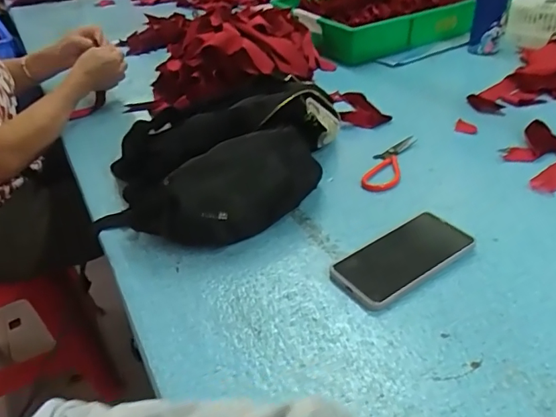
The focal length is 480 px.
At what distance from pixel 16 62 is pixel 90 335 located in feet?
1.884

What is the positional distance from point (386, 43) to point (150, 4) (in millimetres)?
951

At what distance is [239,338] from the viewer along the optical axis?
485 mm

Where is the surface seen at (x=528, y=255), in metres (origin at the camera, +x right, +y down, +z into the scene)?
(0.284, 0.053, 0.563)

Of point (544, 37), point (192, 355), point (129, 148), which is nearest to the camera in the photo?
point (192, 355)

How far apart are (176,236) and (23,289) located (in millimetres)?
529

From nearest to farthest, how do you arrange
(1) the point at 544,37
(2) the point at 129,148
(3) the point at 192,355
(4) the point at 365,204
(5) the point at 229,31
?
1. (3) the point at 192,355
2. (4) the point at 365,204
3. (2) the point at 129,148
4. (5) the point at 229,31
5. (1) the point at 544,37

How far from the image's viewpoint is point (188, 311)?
1.681 ft

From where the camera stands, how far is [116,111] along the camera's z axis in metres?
0.934

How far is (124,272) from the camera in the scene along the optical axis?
1.826ft

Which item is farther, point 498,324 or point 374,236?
point 374,236

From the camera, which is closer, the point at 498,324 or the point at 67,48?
the point at 498,324

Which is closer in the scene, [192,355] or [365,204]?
[192,355]

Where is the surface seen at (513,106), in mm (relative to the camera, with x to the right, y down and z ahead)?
(407, -177, 857)

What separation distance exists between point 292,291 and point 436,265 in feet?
0.534

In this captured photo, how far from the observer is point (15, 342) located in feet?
4.693

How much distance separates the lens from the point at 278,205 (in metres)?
0.610

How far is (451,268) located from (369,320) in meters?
0.119

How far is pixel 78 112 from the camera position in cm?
92.2

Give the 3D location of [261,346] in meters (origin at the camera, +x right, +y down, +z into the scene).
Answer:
(-0.016, 0.137, 0.479)

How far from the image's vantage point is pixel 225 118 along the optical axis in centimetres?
68.0

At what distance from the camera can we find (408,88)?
938mm

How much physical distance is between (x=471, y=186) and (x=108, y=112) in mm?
677
